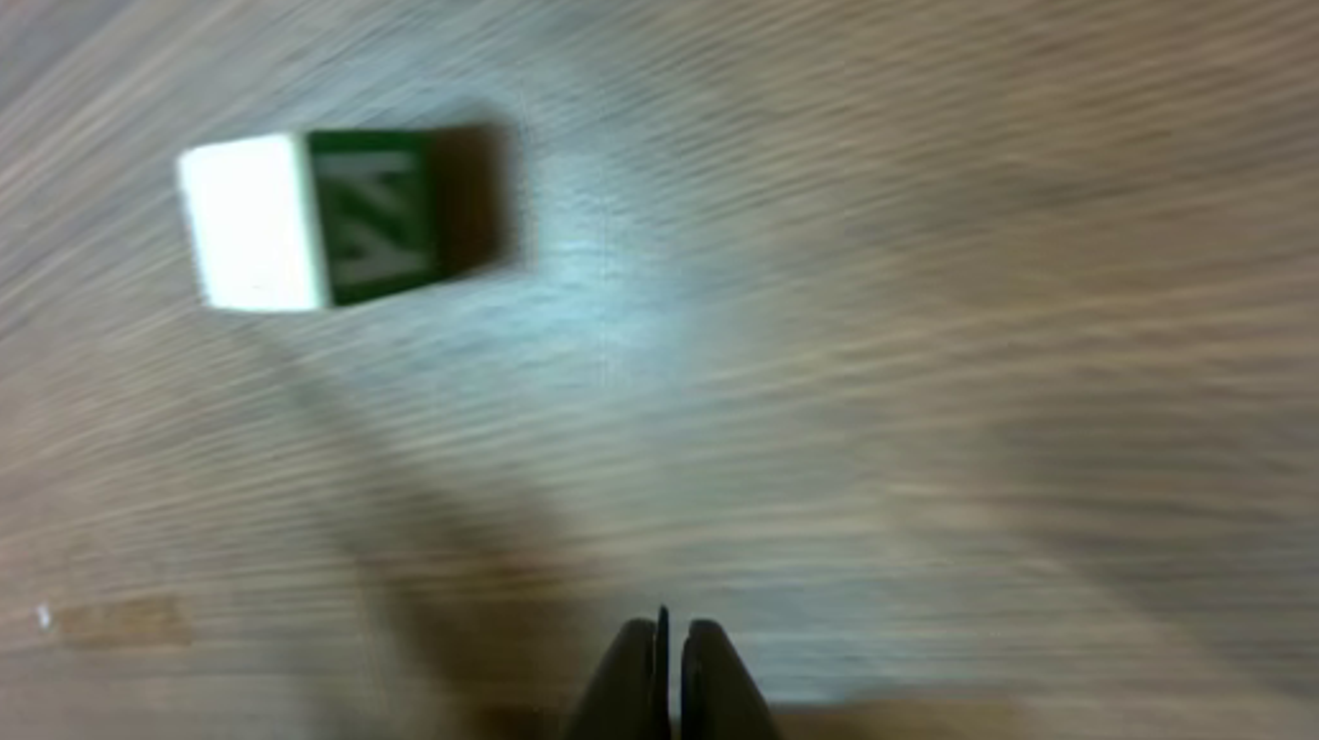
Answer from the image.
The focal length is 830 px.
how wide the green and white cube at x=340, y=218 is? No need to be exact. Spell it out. one inch
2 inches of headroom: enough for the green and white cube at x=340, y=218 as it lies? yes
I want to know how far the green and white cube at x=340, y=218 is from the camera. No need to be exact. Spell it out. six inches
